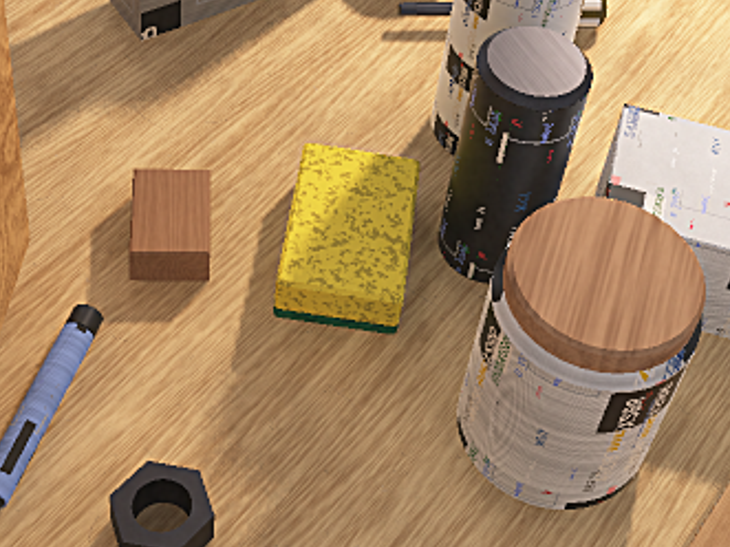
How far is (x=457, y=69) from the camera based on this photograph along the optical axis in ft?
2.400

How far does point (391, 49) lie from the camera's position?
82.7cm

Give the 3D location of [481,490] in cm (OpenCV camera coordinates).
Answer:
(5.3, 9.7, 65.7)

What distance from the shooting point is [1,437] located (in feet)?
2.135

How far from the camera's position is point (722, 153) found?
71.3 cm

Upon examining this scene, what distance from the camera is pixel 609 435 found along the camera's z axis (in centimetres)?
60.1

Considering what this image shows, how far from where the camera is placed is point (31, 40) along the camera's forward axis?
2.631 feet

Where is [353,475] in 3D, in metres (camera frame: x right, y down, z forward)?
(-0.004, 0.090, 0.656)

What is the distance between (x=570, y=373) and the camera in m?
0.573

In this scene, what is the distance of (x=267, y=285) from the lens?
716 mm
